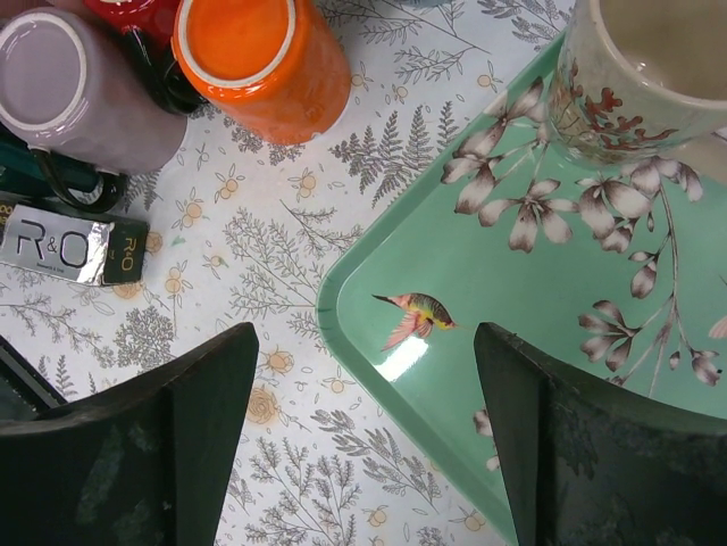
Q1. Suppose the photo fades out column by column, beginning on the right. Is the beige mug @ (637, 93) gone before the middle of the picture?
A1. Yes

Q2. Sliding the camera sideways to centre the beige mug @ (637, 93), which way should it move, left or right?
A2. Right

